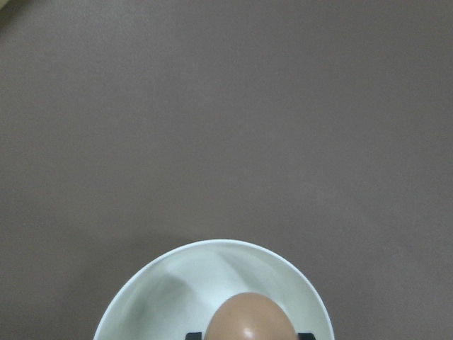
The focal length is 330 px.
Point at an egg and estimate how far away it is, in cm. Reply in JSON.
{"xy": [249, 315], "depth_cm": 14.0}
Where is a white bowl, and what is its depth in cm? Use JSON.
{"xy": [170, 300], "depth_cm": 19.4}
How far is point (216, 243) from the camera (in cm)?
16.4
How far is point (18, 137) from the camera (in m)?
0.191
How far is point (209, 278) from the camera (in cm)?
20.0
